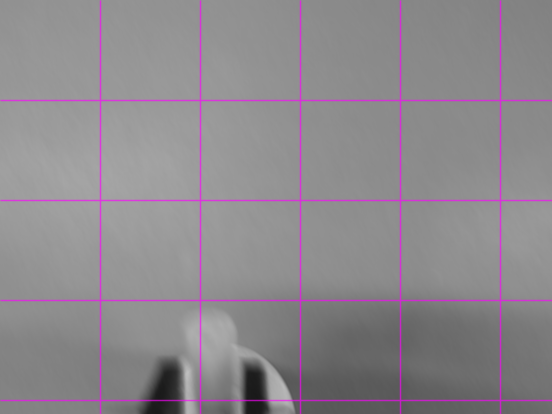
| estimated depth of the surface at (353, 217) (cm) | 30 |
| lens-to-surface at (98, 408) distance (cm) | 28 |
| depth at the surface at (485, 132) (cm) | 30 |
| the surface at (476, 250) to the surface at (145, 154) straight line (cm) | 21 |
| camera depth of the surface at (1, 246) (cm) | 29 |
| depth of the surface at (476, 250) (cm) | 30 |
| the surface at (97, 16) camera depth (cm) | 30 |
